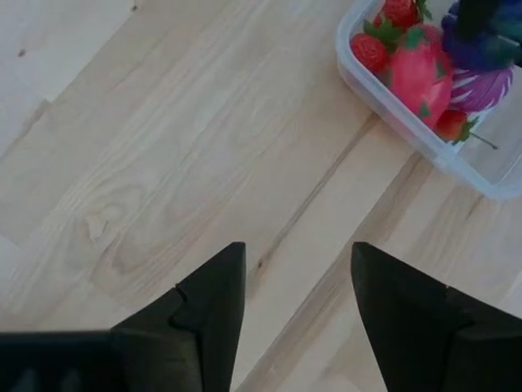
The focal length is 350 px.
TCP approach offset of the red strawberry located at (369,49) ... 6.8 inches.
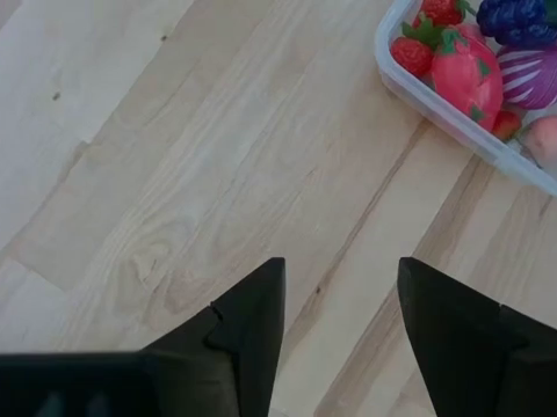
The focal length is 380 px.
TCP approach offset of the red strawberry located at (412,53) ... 6.9 inches.
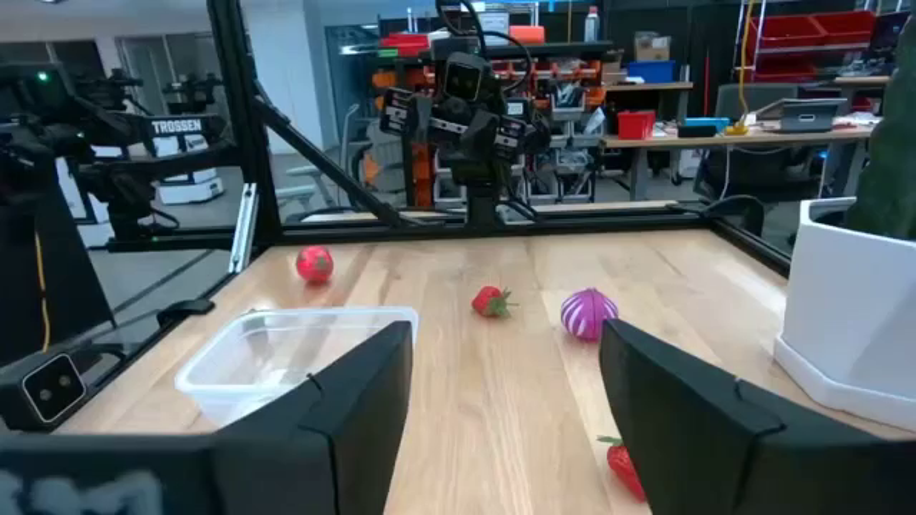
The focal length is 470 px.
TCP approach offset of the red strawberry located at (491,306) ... 13.9 inches.
